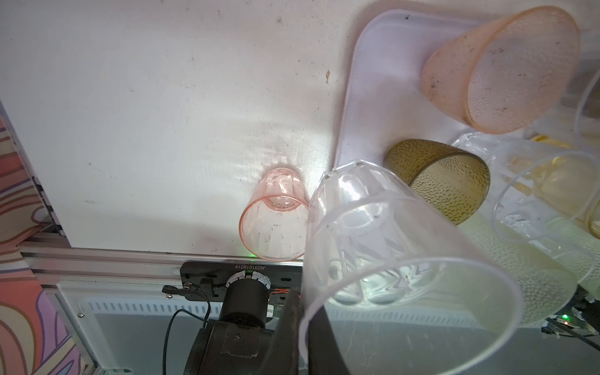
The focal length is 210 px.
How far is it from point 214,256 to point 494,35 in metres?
0.357

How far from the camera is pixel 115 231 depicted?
283mm

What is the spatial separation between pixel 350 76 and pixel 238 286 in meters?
0.281

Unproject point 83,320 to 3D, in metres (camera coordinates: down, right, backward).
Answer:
(0.210, -0.358, -0.345)

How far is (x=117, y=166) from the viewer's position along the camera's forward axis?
0.244m

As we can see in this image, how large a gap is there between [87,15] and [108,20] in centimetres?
1.6

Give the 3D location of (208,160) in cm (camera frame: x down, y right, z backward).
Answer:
(-2.6, -10.8, -24.4)

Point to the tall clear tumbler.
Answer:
[389,253]

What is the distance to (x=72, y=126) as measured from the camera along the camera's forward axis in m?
0.223

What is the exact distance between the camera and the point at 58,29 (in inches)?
7.40

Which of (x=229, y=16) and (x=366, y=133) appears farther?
(x=366, y=133)

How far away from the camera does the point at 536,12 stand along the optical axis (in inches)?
5.04

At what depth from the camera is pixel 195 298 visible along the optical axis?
31.8 centimetres

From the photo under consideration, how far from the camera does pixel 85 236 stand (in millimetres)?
284

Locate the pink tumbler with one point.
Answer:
[269,220]

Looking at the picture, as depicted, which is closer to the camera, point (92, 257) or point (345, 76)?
point (345, 76)

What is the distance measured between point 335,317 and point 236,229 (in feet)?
0.679

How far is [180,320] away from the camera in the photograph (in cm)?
35.7

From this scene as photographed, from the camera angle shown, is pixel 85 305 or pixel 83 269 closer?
pixel 83 269
